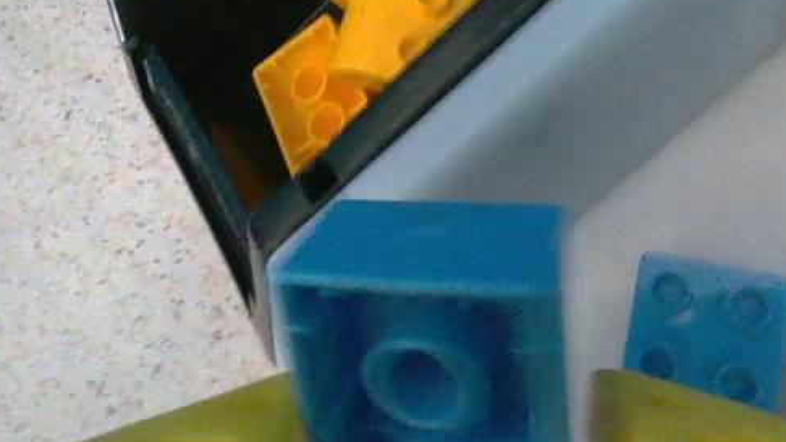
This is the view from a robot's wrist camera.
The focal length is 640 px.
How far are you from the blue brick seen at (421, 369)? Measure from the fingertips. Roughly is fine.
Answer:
2 centimetres
